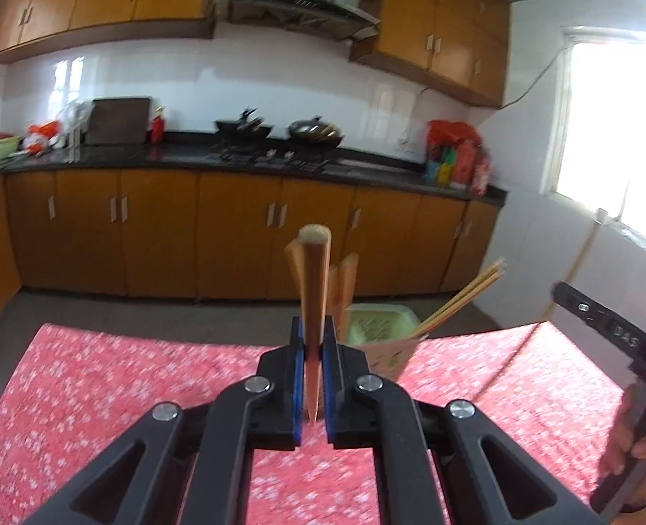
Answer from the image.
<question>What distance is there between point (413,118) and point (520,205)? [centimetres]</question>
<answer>It comes to 99.7 cm.</answer>
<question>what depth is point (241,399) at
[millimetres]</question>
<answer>Estimated at 70 mm.</answer>
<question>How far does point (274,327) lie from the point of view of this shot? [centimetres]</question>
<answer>Estimated at 148.6 cm.</answer>
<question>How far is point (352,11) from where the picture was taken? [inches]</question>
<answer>Around 44.1 in.</answer>
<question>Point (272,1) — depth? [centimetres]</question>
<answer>Looks like 101.3 cm.</answer>
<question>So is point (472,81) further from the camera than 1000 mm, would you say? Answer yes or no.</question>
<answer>yes</answer>
